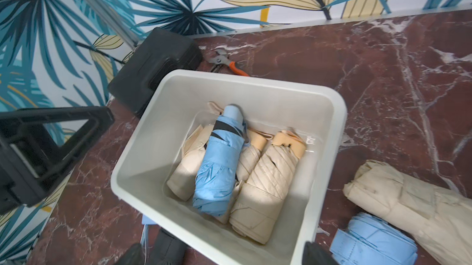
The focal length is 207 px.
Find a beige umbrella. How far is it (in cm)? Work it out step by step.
Location: (428, 225)
Endpoints: (420, 245), (458, 193)
Size in the image = √((458 − 420)² + (245 − 193)²) = 64 px
Physical size ≈ 7.1 cm
Distance from the camera = focal length × physical size / size in the image = 207 × 7.1 / 64 = 23.0 cm
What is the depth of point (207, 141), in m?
0.378
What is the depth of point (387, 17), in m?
0.410
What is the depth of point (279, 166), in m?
0.333
